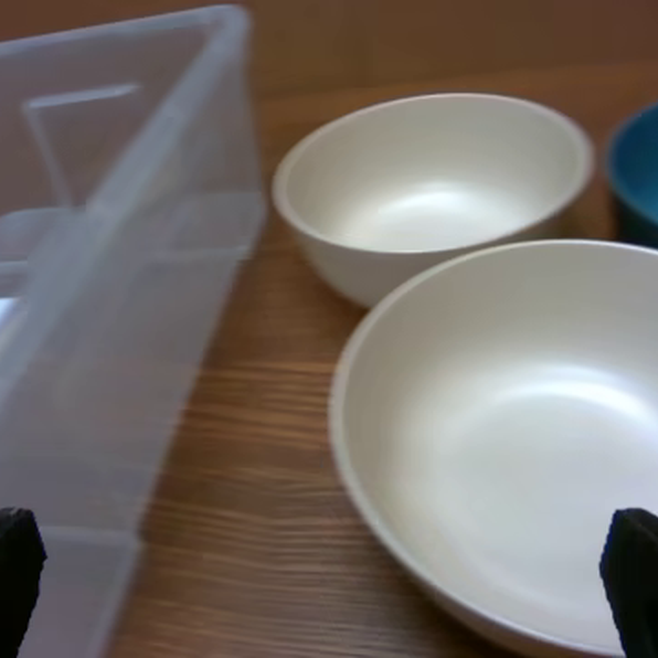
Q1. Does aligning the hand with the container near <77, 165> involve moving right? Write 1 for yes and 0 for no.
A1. 0

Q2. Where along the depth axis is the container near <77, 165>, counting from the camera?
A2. Somewhere near 468 mm.

